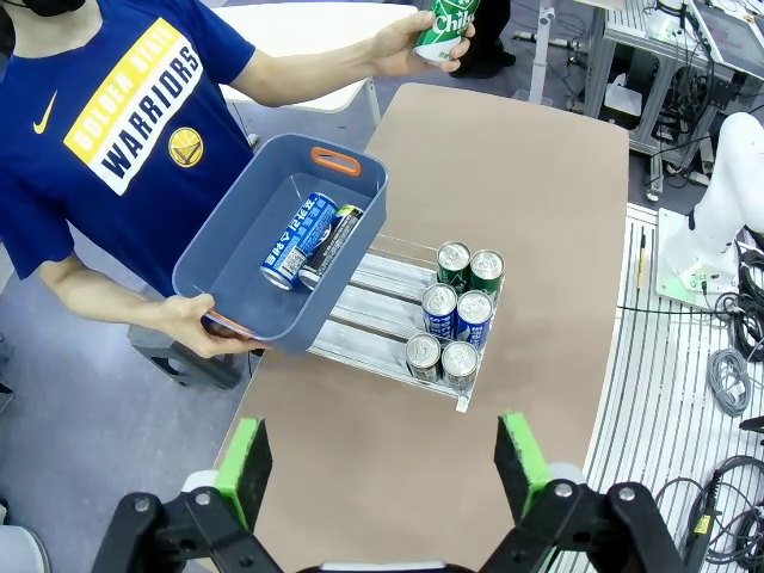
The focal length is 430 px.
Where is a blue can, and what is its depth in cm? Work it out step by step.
Location: (299, 239)
Edge pixels: (273, 283), (328, 198)
Size in the image = √((328 - 273)² + (283 - 198)²) = 101 px
Physical size ≈ 13.5 cm
Depth = focal length · physical size / size in the image = 430 · 13.5 / 101 = 57.5 cm
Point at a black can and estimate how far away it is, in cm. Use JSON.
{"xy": [334, 236], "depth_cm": 56.5}
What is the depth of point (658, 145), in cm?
174.1
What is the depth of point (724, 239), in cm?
68.8
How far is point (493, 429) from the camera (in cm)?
66.2
